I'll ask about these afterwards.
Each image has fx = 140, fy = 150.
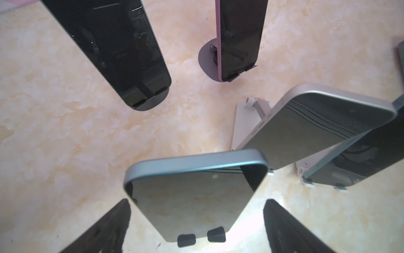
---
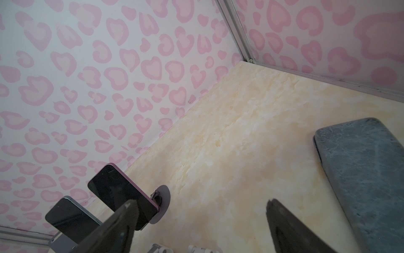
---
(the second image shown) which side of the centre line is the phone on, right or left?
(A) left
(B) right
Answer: A
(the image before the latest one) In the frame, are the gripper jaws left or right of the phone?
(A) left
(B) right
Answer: B
